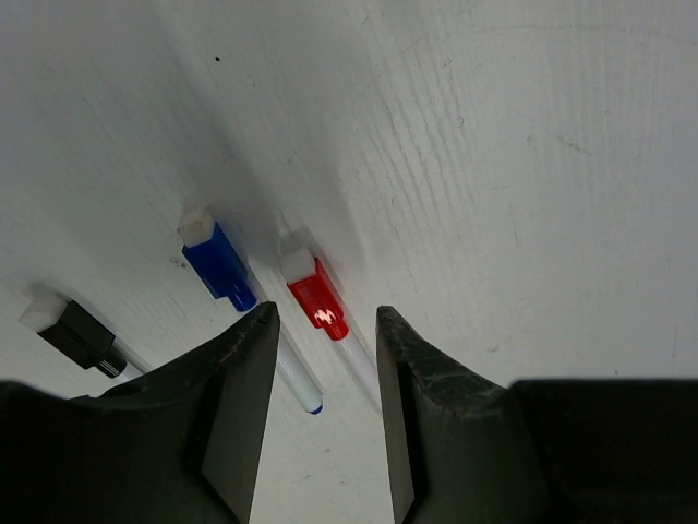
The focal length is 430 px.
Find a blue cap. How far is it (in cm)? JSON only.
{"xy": [214, 259], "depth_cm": 14.2}
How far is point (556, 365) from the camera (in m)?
0.21
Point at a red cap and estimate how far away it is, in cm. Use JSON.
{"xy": [313, 292], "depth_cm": 15.7}
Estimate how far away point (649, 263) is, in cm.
18.0
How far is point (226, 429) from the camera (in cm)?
8.4
